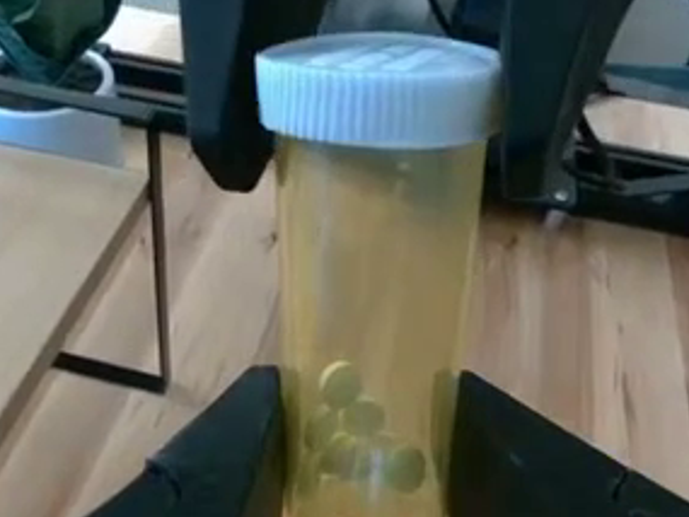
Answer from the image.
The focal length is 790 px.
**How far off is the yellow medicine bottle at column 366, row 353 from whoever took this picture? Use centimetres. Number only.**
9.0

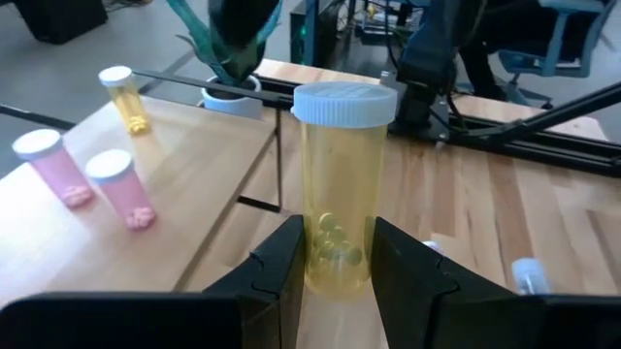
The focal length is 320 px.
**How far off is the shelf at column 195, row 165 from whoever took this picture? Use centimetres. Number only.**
29.2

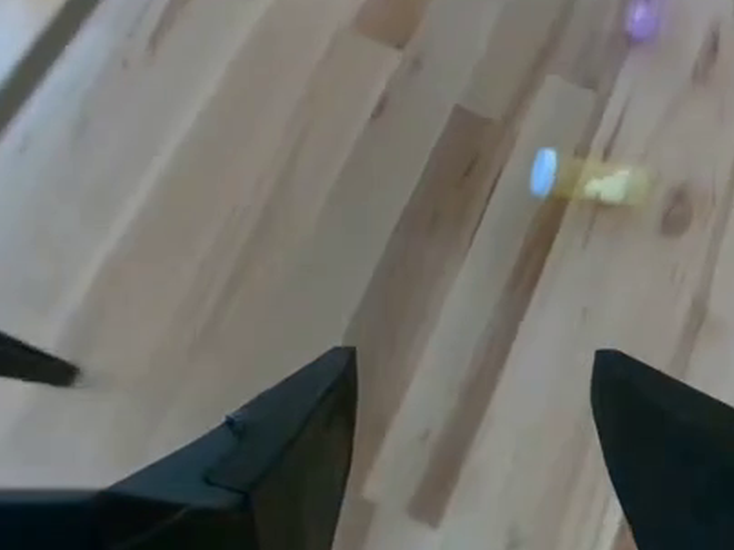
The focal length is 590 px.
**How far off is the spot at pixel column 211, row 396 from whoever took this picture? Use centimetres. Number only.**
32.7

